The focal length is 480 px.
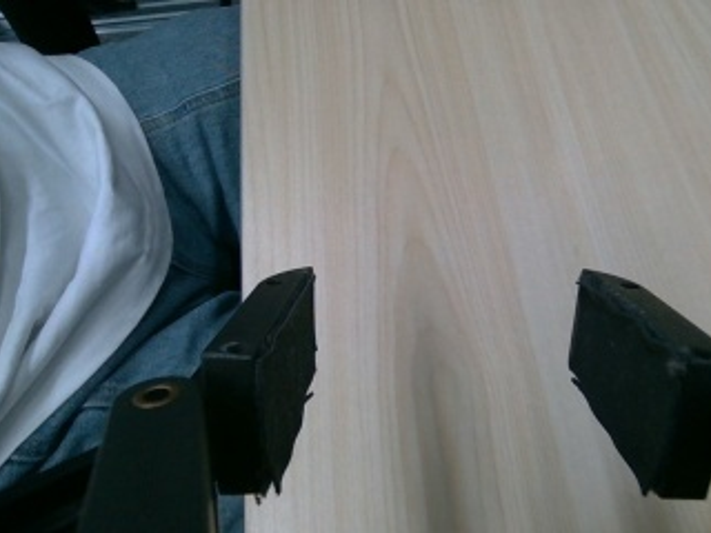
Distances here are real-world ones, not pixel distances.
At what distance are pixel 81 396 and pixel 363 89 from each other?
213mm

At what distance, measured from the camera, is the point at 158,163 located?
0.342 meters

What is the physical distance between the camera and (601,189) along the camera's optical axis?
0.192 m

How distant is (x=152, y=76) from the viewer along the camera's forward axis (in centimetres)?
35.3

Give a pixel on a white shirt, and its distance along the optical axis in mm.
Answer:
[27, 256], 263 mm

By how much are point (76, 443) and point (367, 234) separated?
0.629ft

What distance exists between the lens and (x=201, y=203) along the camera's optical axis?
35.2cm

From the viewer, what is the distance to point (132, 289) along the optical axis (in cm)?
28.3

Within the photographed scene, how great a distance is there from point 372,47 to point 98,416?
235 mm

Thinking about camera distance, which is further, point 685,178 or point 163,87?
point 163,87

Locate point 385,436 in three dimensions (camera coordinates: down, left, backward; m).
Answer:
(0.059, -0.011, -0.167)

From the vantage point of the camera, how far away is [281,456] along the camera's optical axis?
3.13 inches

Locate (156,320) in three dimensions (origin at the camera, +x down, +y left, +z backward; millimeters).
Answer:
(33, 118, -299)

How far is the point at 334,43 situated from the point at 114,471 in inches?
8.88

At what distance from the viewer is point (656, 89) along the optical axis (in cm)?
20.7

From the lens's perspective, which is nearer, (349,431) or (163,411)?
(163,411)

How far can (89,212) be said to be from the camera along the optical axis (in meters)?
0.281

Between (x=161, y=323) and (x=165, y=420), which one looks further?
(x=161, y=323)
